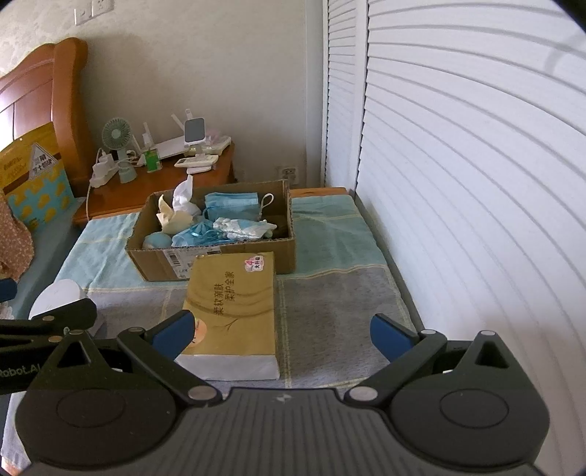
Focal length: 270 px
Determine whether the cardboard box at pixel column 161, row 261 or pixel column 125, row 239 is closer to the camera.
cardboard box at pixel column 161, row 261
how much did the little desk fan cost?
i can't tell its price from a photo.
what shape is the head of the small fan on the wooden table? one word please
round
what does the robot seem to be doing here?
probably sorting or packing items at a box
